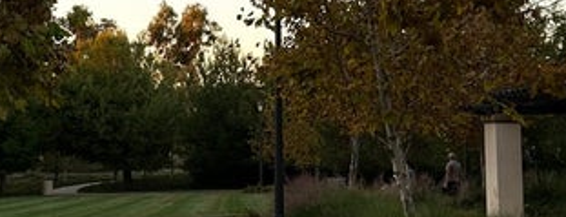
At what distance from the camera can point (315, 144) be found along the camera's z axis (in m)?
39.1

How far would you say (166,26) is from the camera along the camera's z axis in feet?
253

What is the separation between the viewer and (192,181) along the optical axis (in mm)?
59365

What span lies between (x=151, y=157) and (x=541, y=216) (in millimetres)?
37361

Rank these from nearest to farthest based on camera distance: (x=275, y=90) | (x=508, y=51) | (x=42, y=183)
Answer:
(x=508, y=51)
(x=275, y=90)
(x=42, y=183)

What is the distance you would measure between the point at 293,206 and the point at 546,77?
401 inches

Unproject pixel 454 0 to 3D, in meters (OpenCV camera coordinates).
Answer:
(1.88, -1.19, 12.08)

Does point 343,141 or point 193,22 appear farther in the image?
point 193,22

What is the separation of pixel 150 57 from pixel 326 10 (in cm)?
5046

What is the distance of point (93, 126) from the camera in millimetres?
55660

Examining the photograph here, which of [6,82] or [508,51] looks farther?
[508,51]

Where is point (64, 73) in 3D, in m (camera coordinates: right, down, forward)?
(-2.35, -0.37, 11.50)

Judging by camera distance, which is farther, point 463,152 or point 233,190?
point 233,190

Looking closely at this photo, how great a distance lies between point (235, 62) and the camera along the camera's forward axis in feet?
192

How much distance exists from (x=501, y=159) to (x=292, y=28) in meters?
5.28

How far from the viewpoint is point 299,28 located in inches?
727

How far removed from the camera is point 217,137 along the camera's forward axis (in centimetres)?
5636

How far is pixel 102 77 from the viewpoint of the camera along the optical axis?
58051mm

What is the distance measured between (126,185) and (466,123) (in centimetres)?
3708

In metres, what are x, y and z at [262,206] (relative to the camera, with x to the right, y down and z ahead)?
(-0.62, 2.99, 33.03)

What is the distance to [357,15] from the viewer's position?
17.9 meters

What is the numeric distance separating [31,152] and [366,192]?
37.4 meters

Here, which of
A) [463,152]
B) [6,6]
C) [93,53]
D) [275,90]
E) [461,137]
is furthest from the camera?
[93,53]
